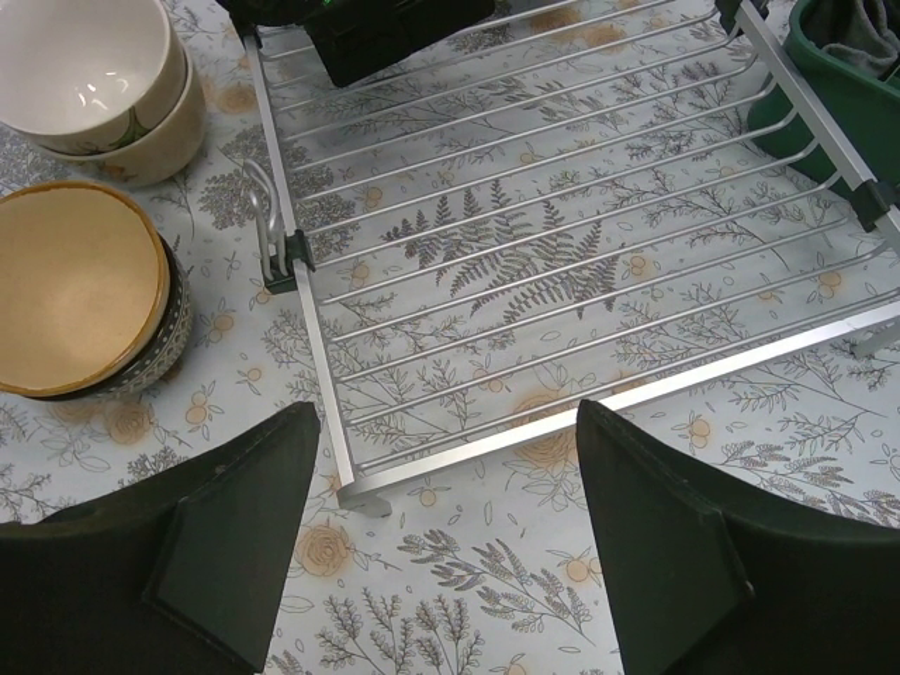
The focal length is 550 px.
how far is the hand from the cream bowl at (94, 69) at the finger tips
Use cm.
38.6 cm
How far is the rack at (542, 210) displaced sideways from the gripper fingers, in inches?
2.4 in to the right
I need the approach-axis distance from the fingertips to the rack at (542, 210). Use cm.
22.3 cm
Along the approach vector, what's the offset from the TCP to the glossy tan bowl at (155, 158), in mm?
234 mm
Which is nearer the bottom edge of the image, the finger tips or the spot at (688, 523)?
the spot at (688, 523)
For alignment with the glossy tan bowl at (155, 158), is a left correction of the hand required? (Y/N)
Y
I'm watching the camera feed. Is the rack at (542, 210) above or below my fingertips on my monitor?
above
